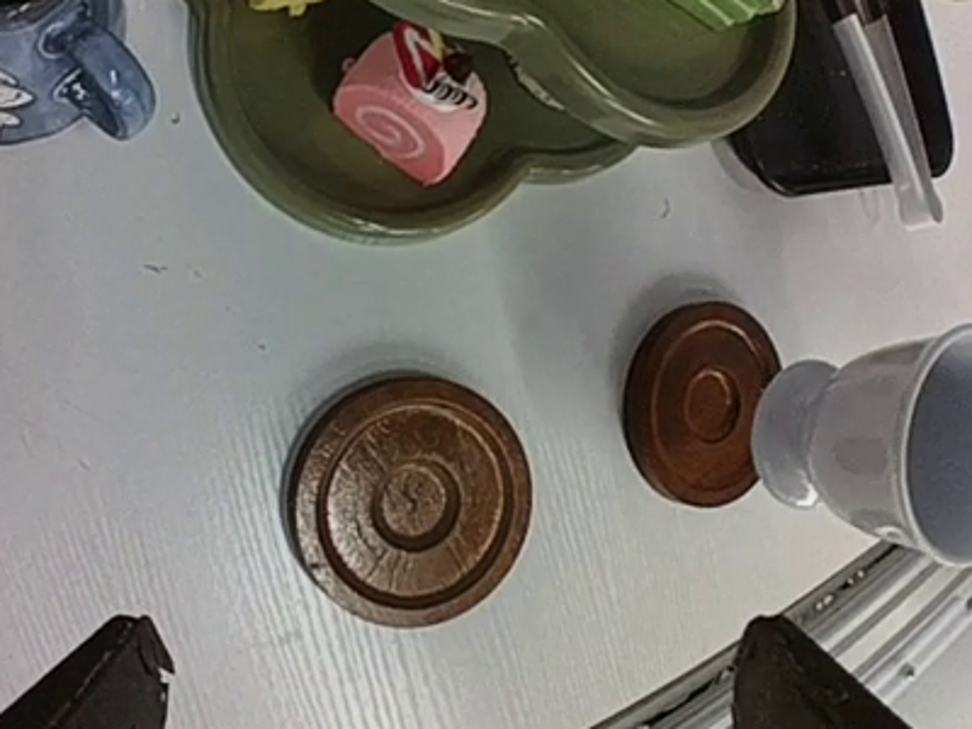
Q: Where, right or left, would the jug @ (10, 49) be in a top-bottom flipped copy of the picture?
A: Left
Q: Imagine arms parked at each side of the frame. Which arm, left or right, would need to stretch more to reach the jug?
A: Right
